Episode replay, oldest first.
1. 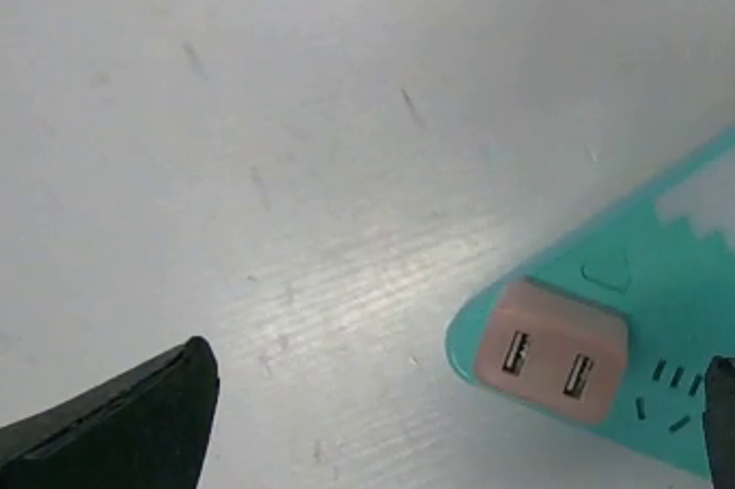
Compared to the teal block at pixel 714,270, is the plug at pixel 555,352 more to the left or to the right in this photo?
Left.
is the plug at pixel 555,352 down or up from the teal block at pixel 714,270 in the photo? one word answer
Down.
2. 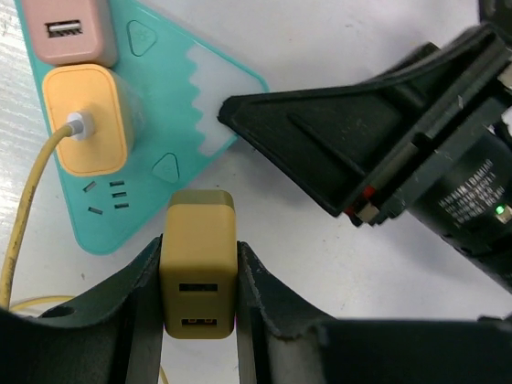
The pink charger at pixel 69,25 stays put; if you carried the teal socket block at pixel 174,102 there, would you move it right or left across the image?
Left.
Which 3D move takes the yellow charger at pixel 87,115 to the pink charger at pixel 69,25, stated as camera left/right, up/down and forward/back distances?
Left 0.3 cm, up 3.0 cm, back 1.1 cm.
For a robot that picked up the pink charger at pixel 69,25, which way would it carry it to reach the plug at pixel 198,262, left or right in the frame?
Right.
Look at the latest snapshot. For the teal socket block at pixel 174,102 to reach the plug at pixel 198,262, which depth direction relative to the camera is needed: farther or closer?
Closer.
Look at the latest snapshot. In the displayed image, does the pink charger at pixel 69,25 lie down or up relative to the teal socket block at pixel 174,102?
Up.
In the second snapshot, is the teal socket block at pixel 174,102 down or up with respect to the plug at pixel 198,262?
Up.
